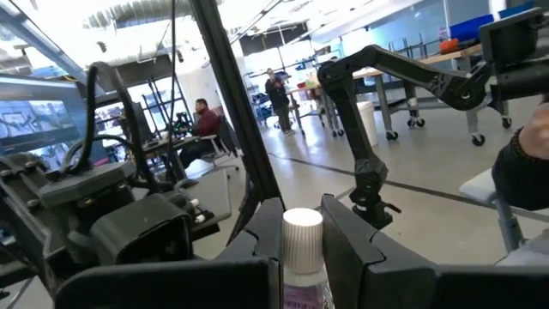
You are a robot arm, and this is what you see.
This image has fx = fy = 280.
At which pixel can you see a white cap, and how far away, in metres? (302, 249), 0.09 m
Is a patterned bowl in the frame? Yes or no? no
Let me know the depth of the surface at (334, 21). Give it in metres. 5.26
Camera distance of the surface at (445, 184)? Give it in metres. 2.26
